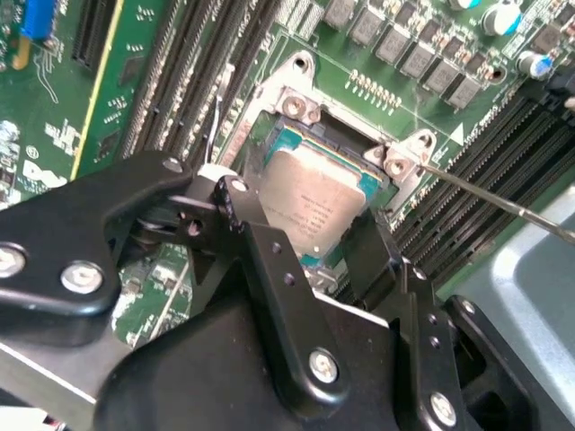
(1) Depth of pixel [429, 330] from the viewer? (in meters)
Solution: Approximately 0.089 meters.
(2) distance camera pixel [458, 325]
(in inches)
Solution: Somewhere near 4.2 inches.
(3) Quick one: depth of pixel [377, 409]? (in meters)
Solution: 0.069 meters or so.
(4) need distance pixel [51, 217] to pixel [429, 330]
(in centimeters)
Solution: approx 8.9 centimeters
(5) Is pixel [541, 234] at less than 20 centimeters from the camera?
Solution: Yes.
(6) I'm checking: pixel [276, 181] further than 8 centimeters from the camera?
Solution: Yes.
